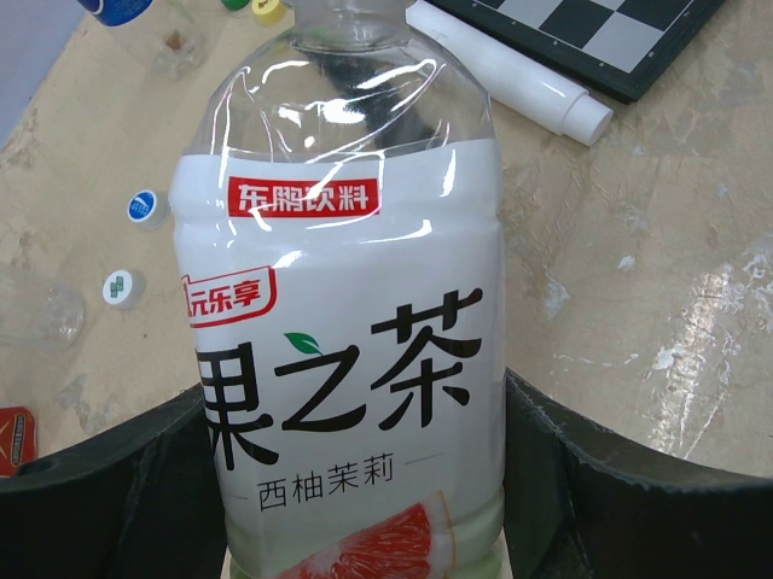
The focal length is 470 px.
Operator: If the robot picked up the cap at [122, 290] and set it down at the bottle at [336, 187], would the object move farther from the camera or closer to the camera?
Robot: closer
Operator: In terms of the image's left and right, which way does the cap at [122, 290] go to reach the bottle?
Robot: right
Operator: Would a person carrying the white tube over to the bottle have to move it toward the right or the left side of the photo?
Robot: left
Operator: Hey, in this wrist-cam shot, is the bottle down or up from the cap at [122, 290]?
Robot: up
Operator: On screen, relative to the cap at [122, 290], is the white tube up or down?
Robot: up
